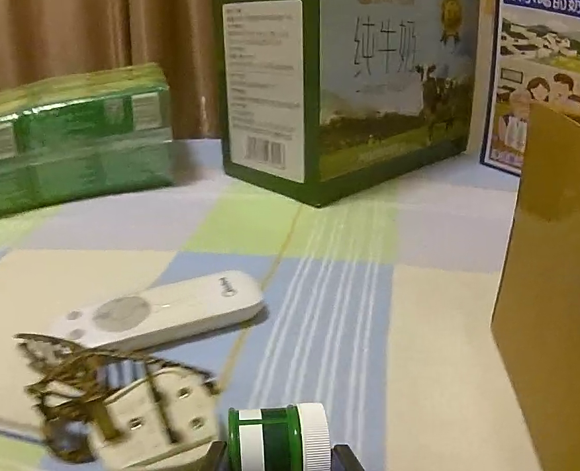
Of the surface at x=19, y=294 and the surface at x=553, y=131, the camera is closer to the surface at x=553, y=131.
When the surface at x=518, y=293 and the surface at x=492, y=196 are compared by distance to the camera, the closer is the surface at x=518, y=293.
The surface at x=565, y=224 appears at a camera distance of 16.9cm.
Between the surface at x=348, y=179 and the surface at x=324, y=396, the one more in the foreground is the surface at x=324, y=396.
